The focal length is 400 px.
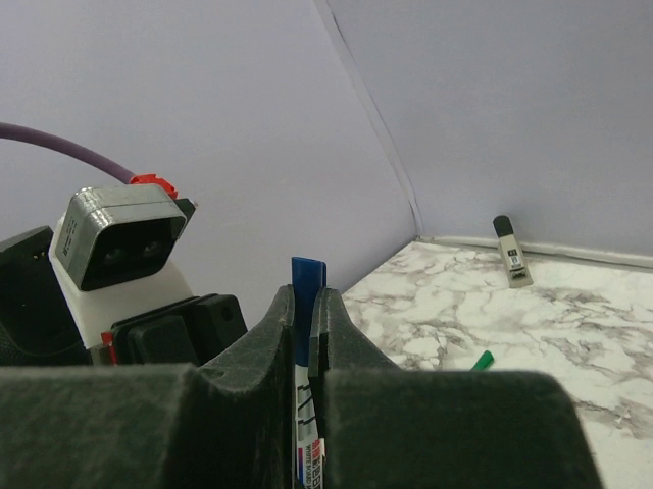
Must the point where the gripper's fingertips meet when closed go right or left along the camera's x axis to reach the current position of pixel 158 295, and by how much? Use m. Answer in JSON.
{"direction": "left", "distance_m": 0.076}

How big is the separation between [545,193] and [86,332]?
2.141ft

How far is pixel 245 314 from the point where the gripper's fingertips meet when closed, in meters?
0.63

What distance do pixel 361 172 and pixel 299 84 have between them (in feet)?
0.71

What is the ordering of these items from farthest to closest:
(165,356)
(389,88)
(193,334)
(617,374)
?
(389,88) > (617,374) > (193,334) > (165,356)

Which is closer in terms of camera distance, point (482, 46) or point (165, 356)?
point (165, 356)

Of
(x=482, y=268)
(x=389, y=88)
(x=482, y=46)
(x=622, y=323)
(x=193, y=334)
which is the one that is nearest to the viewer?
(x=193, y=334)

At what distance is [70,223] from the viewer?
15.8cm

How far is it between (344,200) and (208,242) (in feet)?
0.95

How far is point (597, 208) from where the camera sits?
57.6 cm

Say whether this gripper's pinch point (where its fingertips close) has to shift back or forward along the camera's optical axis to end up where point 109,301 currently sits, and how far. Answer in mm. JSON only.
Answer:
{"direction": "forward", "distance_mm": 27}

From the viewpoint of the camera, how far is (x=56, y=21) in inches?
21.97

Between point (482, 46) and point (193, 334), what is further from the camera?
point (482, 46)

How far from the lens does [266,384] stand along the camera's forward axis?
66 millimetres

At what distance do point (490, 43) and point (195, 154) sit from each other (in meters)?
0.49

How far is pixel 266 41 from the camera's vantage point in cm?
71.9

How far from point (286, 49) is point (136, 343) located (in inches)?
27.75

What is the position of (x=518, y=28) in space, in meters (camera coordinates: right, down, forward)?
(0.253, -0.291, 0.528)

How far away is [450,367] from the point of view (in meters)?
0.52

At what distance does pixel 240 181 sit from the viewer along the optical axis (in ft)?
2.36

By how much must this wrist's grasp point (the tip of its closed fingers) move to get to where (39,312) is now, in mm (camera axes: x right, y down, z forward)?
(-143, 16, 56)

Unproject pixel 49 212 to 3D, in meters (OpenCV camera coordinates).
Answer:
(-0.405, -0.049, 0.577)

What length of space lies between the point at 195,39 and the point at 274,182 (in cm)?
27.1

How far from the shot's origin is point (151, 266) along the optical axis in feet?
0.62

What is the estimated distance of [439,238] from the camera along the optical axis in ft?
2.85

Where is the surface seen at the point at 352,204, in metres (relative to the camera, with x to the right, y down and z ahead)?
(0.051, -0.089, 0.847)

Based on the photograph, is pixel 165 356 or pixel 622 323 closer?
pixel 165 356
